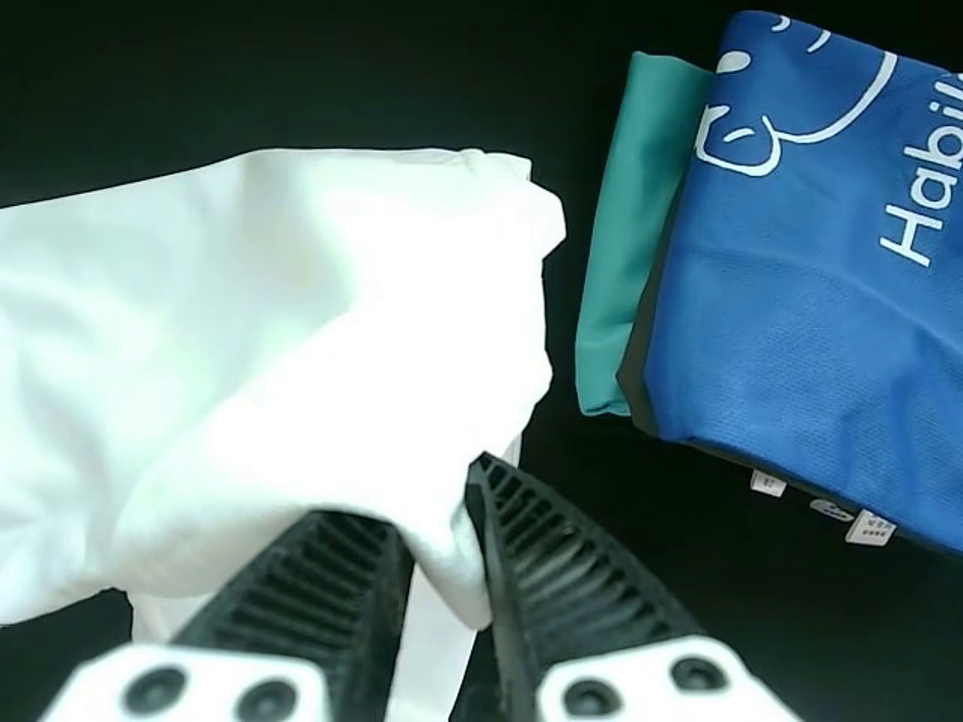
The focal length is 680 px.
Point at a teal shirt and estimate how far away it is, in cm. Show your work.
Pixel: (667, 89)
Edges: (586, 414), (674, 58)
Size in pixels = sqrt((674 - 586)**2 + (414 - 58)**2) = 367 px
True size ~ 14.5 cm
Distance from the camera = focal length * true size / size in pixels = 680 * 14.5 / 367 = 26.9 cm
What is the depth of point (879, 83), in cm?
23.6
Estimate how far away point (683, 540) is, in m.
0.27
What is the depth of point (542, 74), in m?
0.29
